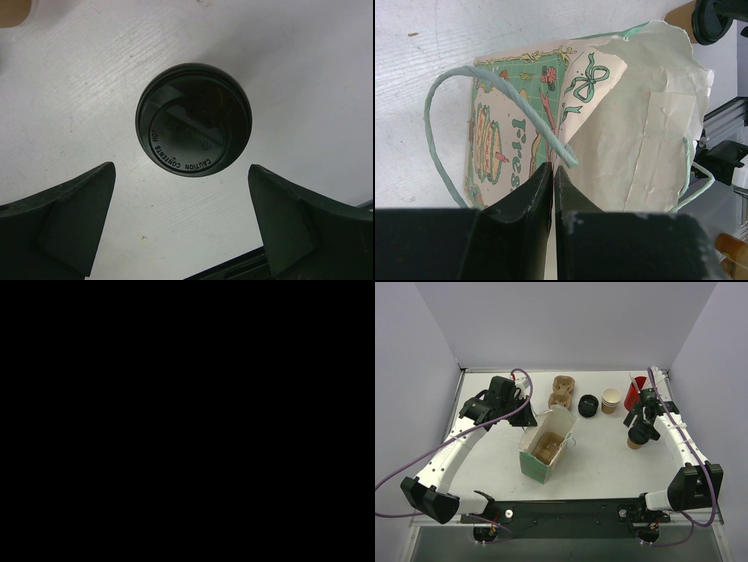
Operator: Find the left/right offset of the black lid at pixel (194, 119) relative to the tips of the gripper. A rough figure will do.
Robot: Right 1 cm.
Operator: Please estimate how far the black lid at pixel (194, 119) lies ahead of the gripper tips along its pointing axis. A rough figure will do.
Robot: 3 cm.
